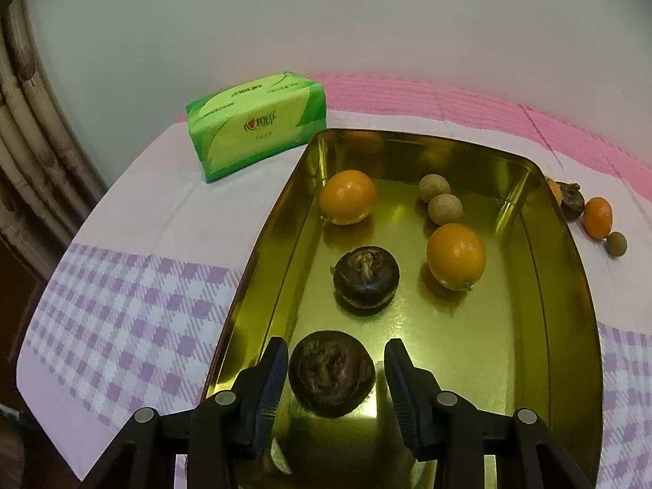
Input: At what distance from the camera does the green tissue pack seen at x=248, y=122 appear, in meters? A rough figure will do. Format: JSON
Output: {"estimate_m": 0.22}
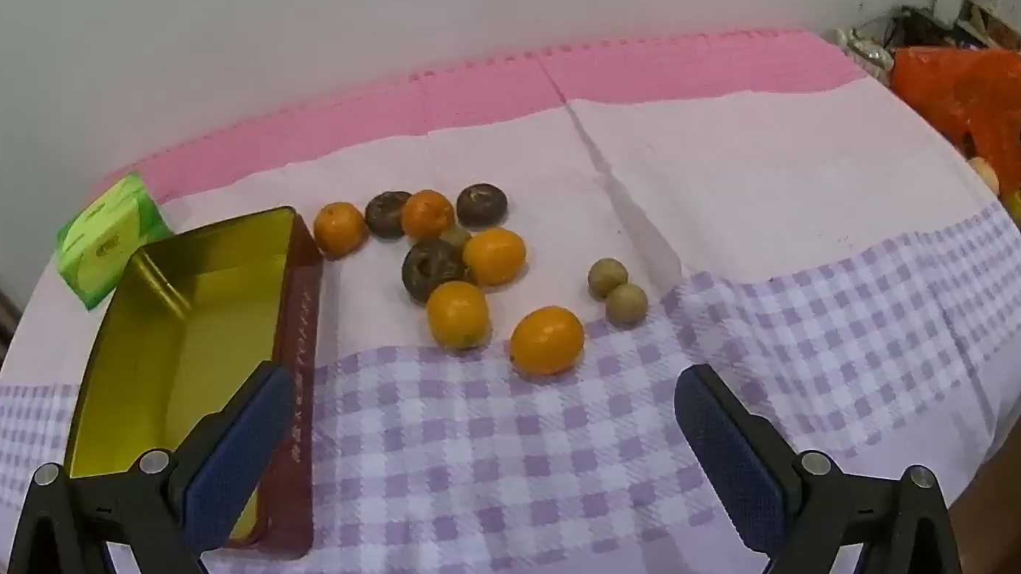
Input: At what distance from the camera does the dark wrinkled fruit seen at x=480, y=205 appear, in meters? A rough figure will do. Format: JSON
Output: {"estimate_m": 0.33}
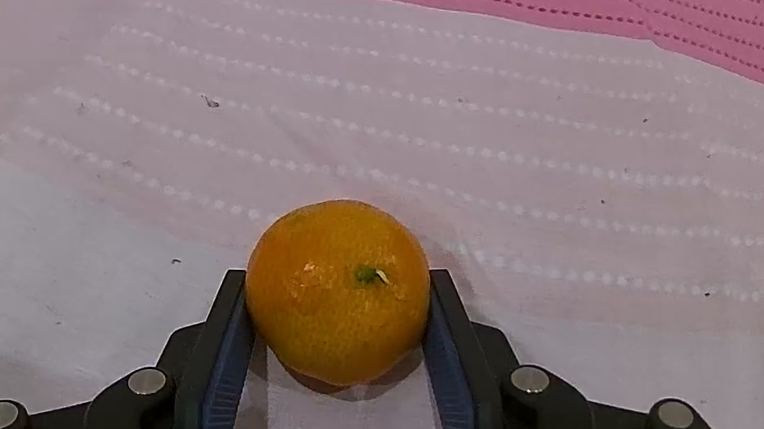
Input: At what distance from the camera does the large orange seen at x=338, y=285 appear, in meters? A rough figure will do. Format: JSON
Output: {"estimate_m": 0.10}
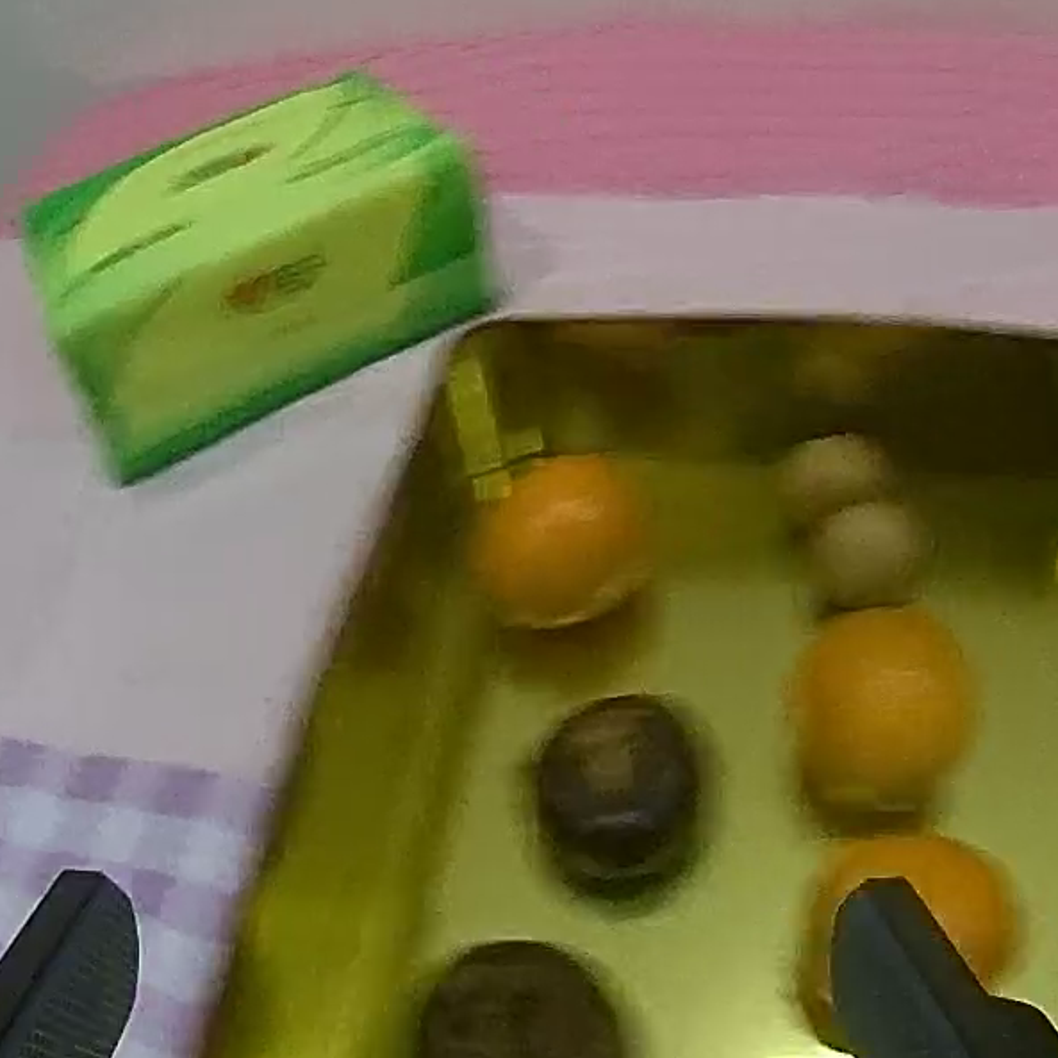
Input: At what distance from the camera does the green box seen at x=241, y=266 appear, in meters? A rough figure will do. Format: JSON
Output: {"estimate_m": 0.29}
